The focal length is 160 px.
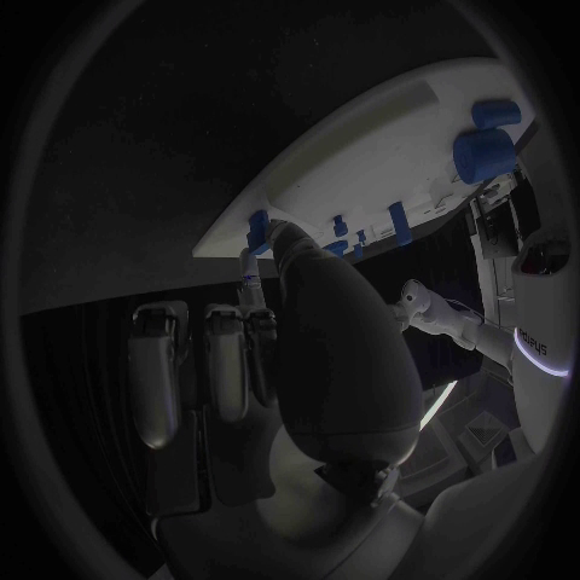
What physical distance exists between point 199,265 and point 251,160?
0.537 ft

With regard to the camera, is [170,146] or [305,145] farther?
[305,145]

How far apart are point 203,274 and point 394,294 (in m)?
1.46

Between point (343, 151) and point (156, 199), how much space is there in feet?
0.39

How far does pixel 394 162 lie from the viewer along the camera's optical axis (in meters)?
0.08

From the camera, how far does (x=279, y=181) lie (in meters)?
0.09

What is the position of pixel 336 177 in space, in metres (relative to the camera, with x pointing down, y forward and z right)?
(-0.056, 0.089, 0.031)

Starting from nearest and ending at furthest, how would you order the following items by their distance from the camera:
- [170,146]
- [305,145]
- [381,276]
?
[170,146]
[305,145]
[381,276]

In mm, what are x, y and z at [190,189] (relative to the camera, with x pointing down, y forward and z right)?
(-53, 89, -64)

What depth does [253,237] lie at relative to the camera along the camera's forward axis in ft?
0.43

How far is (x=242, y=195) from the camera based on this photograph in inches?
4.29

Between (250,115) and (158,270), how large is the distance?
19.2 centimetres

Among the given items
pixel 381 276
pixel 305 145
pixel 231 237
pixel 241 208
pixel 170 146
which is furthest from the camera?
pixel 381 276

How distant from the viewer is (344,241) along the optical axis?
29.1 cm

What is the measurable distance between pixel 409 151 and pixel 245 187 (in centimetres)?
11.3

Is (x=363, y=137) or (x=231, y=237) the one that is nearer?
(x=363, y=137)

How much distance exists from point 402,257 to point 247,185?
1525mm

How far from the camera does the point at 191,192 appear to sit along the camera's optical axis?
0.09 meters

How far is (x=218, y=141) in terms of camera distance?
68mm

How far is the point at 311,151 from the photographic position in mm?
78

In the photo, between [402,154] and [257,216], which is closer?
[402,154]

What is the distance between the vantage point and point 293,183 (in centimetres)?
8.8

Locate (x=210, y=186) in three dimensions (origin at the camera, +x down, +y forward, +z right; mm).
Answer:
(-56, 95, -51)
